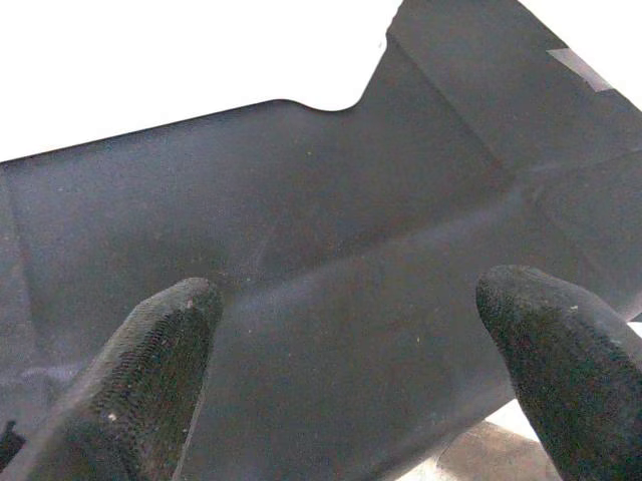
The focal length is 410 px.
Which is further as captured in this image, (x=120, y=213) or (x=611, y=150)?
(x=611, y=150)

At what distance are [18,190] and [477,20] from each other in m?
0.416

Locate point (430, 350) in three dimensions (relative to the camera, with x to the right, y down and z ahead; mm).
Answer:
(56, 59, 222)

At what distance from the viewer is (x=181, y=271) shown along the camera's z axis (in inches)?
8.36

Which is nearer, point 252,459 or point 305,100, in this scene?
point 252,459

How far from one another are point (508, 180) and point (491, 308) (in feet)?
0.779

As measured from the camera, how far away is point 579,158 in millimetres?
336

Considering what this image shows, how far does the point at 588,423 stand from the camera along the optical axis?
0.213 feet

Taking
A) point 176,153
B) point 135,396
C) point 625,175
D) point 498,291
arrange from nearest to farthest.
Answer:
1. point 135,396
2. point 498,291
3. point 176,153
4. point 625,175

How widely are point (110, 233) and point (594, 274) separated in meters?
0.303

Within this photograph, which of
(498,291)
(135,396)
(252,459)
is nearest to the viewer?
(135,396)

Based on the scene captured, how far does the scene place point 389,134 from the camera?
0.293m

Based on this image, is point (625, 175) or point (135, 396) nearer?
point (135, 396)

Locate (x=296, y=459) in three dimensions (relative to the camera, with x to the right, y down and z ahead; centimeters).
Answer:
(-1.4, 9.9, 18.4)

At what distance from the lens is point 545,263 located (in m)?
0.270

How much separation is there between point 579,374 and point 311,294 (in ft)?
0.532

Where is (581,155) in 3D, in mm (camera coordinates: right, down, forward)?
(211, -71, 339)

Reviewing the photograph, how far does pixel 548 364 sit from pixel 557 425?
10mm

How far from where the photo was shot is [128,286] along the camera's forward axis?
20.3 centimetres

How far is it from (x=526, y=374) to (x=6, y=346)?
0.209 meters

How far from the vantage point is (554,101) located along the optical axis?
0.367 metres

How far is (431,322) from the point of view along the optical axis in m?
0.230

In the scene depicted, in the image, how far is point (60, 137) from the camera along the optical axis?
22.1 centimetres
